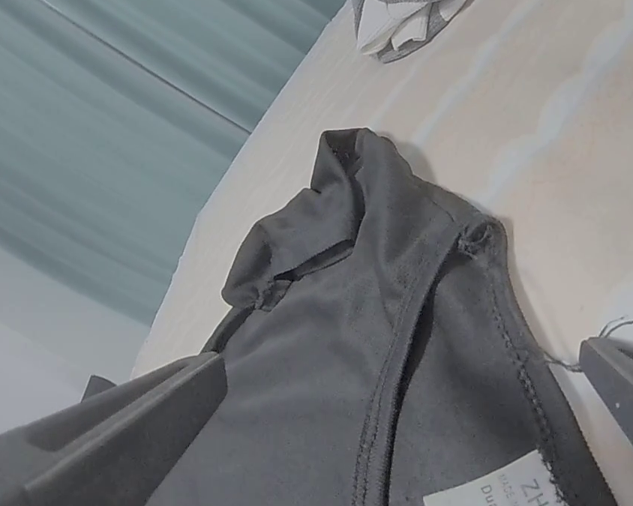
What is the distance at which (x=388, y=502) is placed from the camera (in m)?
0.12

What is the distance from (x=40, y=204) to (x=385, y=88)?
2.33 metres

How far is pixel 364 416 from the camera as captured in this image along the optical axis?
147mm

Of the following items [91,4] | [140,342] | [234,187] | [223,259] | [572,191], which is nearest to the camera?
[572,191]

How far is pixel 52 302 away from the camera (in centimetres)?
227.9

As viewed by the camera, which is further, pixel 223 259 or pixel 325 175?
pixel 223 259

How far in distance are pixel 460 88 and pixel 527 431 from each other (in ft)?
0.55

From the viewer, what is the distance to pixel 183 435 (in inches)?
3.37

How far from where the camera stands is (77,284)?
2376 mm

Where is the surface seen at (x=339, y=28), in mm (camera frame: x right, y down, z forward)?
(37, -493, 768)

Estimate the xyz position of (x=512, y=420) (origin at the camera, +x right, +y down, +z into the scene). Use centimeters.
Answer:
(5.0, 4.7, 9.4)

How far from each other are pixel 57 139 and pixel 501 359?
2.15 m

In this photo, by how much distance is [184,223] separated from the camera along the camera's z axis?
2.00 meters

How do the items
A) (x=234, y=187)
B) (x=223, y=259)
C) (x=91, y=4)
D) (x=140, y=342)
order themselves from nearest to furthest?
(x=223, y=259) → (x=234, y=187) → (x=91, y=4) → (x=140, y=342)

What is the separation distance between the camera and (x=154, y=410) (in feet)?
0.25

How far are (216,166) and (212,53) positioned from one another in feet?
1.71

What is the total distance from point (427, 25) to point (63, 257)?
256.4cm

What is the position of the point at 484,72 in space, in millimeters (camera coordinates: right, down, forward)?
(84, -90, 169)

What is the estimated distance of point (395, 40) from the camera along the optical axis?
27.9 centimetres

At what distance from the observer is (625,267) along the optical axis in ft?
0.26

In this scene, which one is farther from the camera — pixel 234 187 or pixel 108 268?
pixel 108 268

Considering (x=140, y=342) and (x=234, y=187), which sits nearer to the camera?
(x=234, y=187)

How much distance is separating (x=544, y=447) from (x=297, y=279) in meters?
0.18
